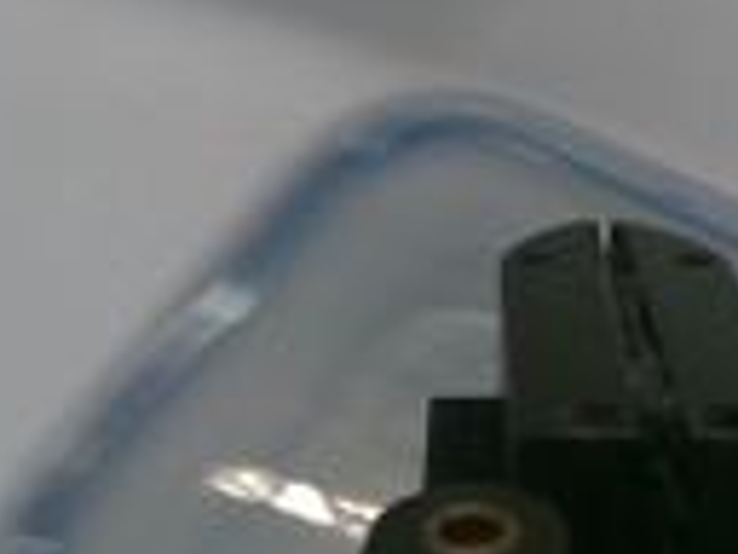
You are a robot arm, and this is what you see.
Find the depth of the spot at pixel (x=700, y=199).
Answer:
21.1 centimeters
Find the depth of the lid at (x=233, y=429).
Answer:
20.0 centimeters
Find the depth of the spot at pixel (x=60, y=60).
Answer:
24.7 centimeters
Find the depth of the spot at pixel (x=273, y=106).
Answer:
23.4 centimeters
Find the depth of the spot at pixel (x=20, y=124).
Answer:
23.9 centimeters
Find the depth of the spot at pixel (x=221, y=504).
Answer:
19.4 centimeters
